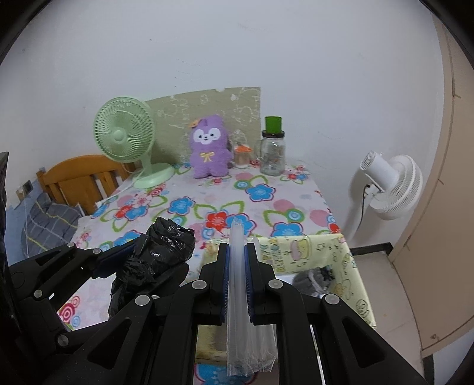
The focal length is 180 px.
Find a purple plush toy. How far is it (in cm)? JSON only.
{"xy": [209, 147], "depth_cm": 56.6}
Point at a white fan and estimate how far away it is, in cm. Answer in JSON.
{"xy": [390, 184], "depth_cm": 50.6}
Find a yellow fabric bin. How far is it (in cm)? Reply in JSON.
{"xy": [340, 261], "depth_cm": 21.5}
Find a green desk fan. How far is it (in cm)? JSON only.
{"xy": [127, 139], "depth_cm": 44.1}
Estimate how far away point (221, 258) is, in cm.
10.5
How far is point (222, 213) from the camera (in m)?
0.444
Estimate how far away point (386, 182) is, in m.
0.514
